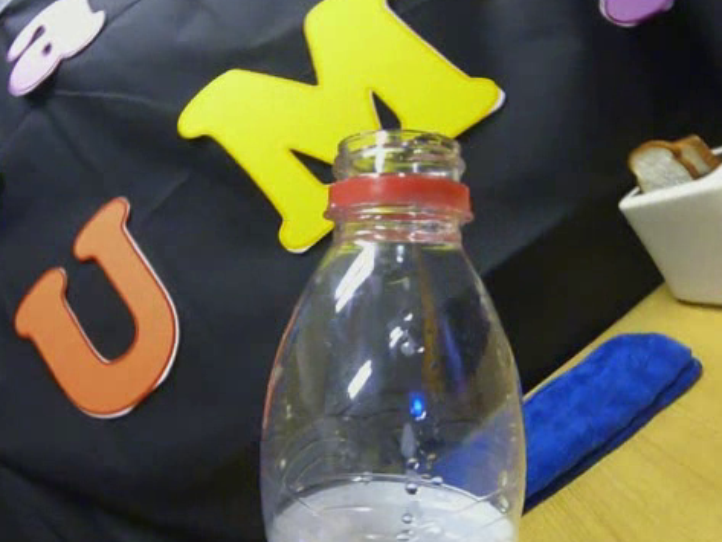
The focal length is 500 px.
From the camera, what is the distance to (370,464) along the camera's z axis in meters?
0.080

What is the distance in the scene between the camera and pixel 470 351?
8.8 cm

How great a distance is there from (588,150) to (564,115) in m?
0.058

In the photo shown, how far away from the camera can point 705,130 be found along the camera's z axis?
530 millimetres

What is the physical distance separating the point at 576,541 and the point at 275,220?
1.623ft

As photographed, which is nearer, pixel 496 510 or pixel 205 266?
pixel 496 510

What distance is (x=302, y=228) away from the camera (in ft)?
1.892

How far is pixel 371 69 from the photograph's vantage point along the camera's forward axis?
0.573m

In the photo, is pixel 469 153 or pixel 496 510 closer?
pixel 496 510

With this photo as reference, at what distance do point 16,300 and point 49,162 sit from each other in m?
0.237

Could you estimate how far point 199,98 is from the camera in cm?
59.4

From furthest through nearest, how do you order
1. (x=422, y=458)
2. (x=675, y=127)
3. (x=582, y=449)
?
1. (x=675, y=127)
2. (x=582, y=449)
3. (x=422, y=458)

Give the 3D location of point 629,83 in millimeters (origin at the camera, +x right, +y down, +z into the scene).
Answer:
(338, -302, 533)

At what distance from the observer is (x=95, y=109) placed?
61.2 centimetres

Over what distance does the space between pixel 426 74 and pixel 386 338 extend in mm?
567

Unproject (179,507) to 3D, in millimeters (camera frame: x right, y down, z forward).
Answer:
(-267, 365, 580)

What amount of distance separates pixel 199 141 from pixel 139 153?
8.9cm

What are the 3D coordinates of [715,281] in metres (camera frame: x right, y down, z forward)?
(0.354, -0.007, 0.402)

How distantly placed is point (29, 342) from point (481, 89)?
28.84 inches

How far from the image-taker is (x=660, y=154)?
1.410 feet

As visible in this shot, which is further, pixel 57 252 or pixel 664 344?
pixel 57 252

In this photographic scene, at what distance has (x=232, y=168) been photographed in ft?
1.937

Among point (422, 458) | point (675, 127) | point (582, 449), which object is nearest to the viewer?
point (422, 458)
